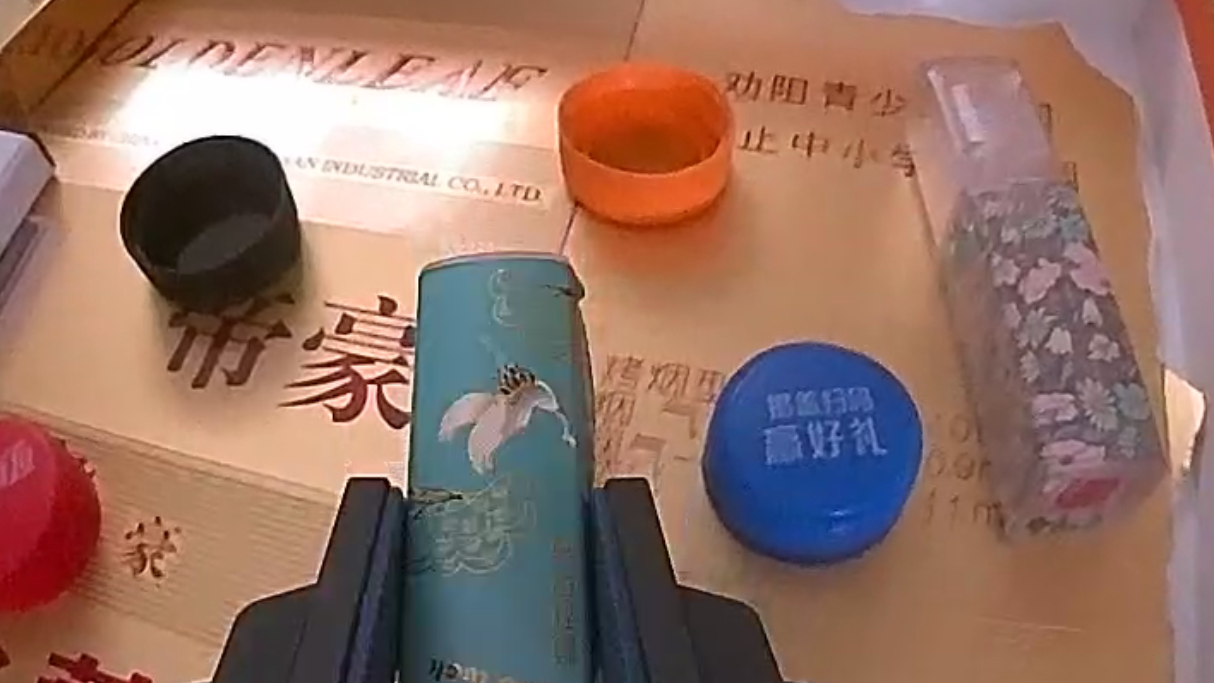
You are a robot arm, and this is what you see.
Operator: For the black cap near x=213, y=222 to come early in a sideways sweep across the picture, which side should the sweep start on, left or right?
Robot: Left
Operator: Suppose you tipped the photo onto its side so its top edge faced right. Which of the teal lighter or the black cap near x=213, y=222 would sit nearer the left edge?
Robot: The teal lighter
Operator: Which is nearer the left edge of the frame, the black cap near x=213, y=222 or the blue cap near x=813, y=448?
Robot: The black cap
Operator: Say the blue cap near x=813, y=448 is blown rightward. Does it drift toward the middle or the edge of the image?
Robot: The edge
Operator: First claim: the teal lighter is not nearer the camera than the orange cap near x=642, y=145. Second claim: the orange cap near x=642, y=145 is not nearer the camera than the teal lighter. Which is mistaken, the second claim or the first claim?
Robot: The first claim
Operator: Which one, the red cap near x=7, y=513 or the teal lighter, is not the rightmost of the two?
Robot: The red cap
